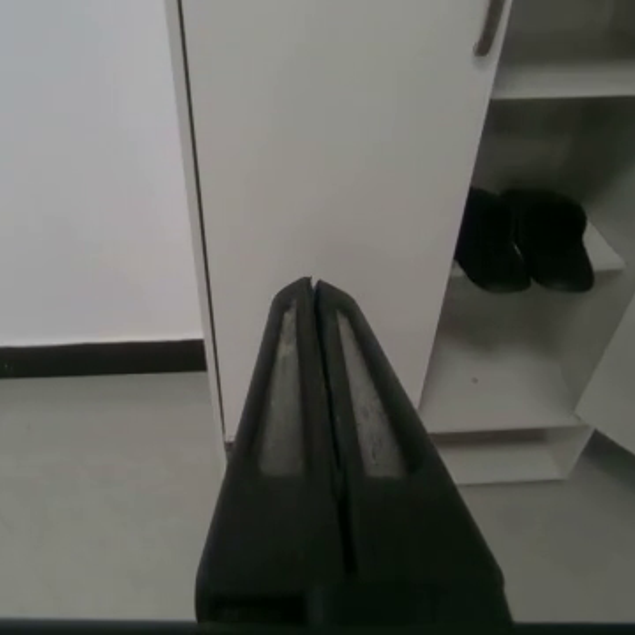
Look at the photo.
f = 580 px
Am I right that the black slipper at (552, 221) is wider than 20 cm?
No.
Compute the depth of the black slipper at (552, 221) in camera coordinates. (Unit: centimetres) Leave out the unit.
81
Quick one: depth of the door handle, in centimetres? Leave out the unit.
50
